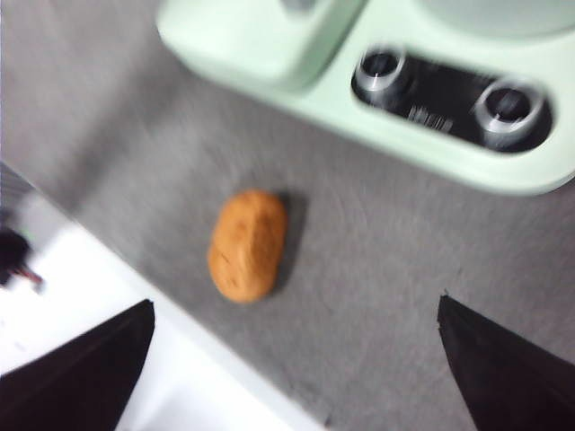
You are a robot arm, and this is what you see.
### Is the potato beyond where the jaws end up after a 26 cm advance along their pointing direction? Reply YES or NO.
NO

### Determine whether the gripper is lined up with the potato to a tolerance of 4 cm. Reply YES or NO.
NO

